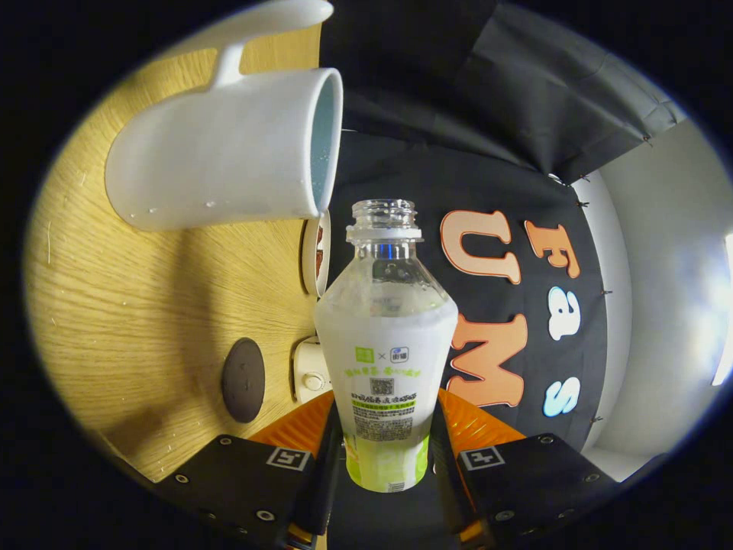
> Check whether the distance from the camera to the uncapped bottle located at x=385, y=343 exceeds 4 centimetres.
yes
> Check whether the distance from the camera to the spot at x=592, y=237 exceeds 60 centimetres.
yes
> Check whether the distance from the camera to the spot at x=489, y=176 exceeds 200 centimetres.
no
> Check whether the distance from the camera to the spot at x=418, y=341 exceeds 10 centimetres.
no
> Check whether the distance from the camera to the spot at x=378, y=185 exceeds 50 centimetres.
yes
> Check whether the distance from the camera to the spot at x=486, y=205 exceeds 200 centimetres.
no
